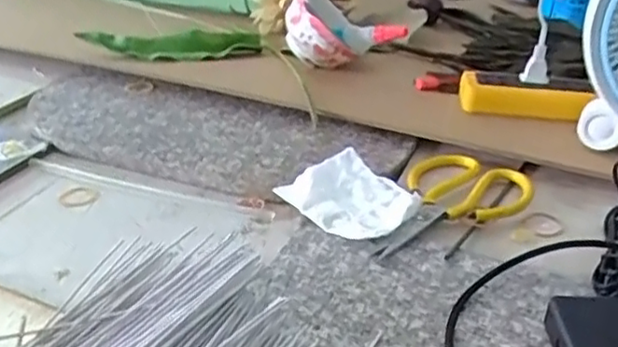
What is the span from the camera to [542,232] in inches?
21.44

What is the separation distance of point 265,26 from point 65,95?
305 millimetres

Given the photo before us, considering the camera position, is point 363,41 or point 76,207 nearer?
point 76,207

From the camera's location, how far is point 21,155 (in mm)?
666

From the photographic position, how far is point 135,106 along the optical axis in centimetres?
73.5

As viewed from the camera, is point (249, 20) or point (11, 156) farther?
point (249, 20)

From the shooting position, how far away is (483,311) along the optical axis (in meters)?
0.45

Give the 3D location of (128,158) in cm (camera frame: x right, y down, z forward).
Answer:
(-18.1, -1.5, 65.1)

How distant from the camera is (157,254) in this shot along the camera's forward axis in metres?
0.51

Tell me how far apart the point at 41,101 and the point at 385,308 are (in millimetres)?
503

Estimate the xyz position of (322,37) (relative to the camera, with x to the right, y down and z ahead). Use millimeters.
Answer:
(16, -157, 749)

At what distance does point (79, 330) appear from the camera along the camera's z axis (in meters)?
0.41

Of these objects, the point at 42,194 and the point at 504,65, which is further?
the point at 504,65

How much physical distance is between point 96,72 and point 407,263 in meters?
0.51

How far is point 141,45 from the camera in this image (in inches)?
32.90

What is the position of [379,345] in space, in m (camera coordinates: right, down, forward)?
(0.046, 0.113, 0.424)

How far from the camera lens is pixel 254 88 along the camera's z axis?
2.570ft

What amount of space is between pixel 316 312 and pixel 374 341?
46 millimetres

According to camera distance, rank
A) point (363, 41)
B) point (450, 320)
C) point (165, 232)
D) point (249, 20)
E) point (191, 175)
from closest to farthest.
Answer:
point (450, 320) < point (165, 232) < point (191, 175) < point (363, 41) < point (249, 20)

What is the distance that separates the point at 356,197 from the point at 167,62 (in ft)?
1.15

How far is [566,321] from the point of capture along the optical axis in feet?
1.33

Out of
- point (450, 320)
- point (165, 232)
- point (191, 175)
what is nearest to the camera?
point (450, 320)

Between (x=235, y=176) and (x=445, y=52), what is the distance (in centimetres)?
37.6
